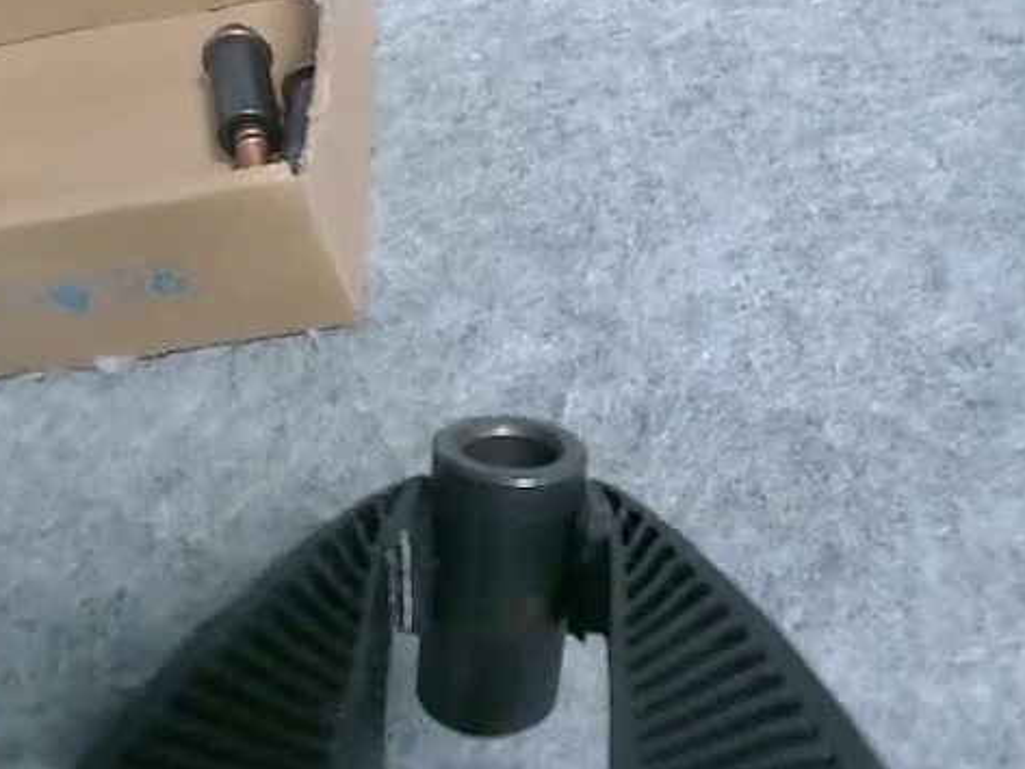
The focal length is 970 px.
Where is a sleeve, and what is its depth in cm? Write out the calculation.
Position in the image: (495, 592)
Edge pixels: (473, 735), (519, 418)
Apparent size = √((519 - 473)² + (735 - 418)²) = 320 px
Actual size ≈ 4.2 cm
Depth = focal length × actual size / apparent size = 970 × 4.2 / 320 = 12.7 cm
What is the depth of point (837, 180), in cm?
24.9
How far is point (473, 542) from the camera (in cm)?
12.1
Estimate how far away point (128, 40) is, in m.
0.326
